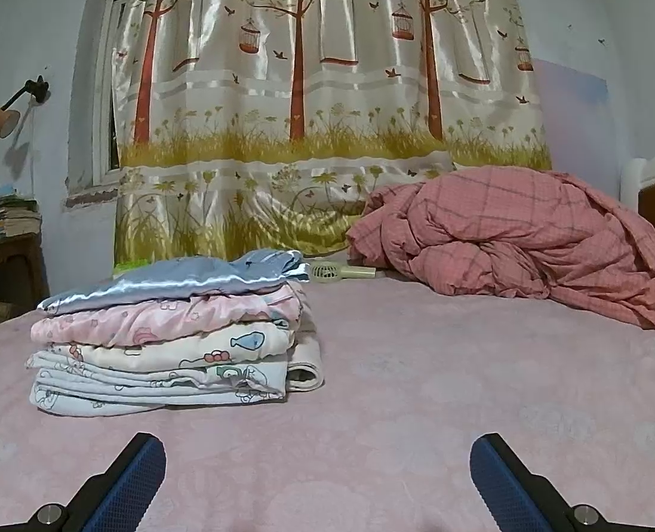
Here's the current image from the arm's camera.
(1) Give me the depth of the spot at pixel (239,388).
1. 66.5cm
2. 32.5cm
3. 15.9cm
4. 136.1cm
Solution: 2
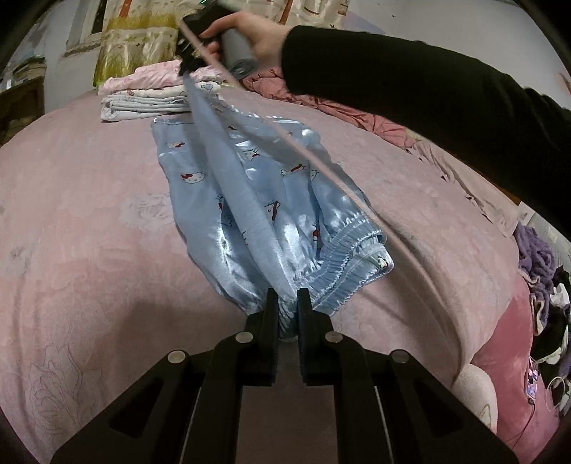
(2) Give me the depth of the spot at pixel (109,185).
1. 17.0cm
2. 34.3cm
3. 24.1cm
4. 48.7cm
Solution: 1
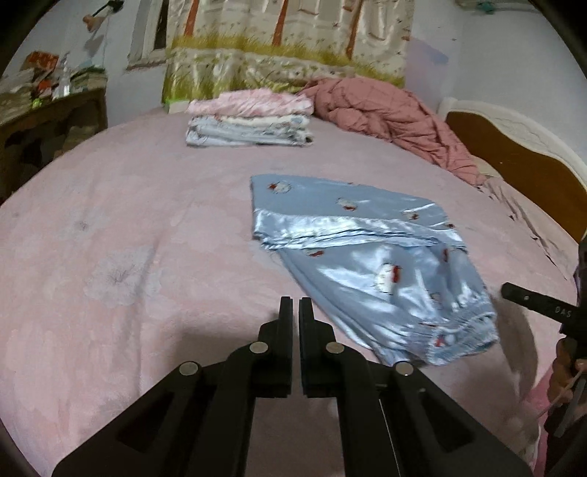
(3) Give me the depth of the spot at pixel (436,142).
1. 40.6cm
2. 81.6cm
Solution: 2
